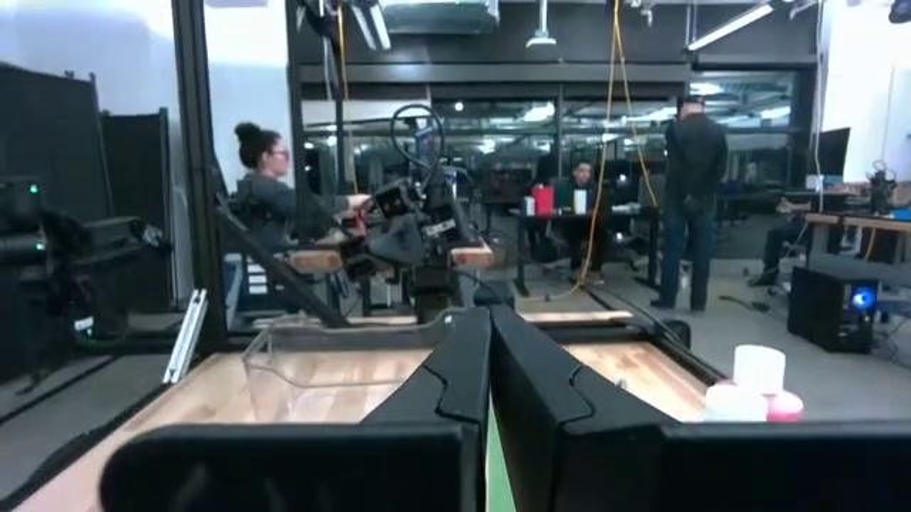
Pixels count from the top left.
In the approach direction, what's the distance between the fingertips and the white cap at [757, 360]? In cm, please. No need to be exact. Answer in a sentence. Depth-wise, along the approach, the white cap at [757, 360] lies in front of the fingers by 15 centimeters.
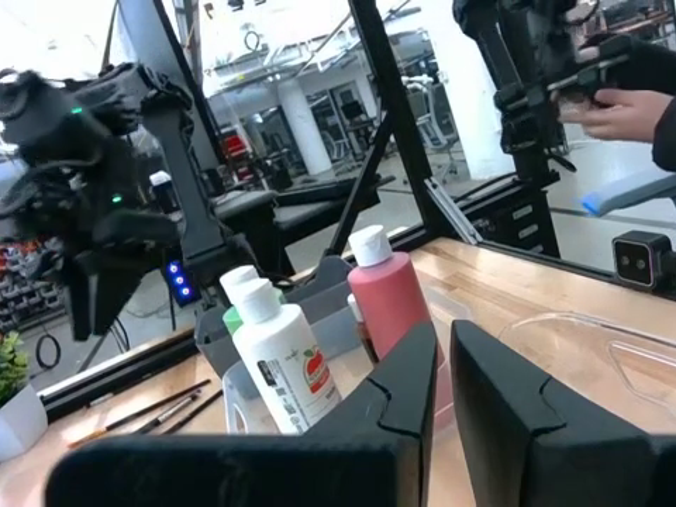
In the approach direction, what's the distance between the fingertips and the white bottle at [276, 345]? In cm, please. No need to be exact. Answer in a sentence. Depth-wise, along the approach, the white bottle at [276, 345] lies in front of the fingers by 17 centimeters.
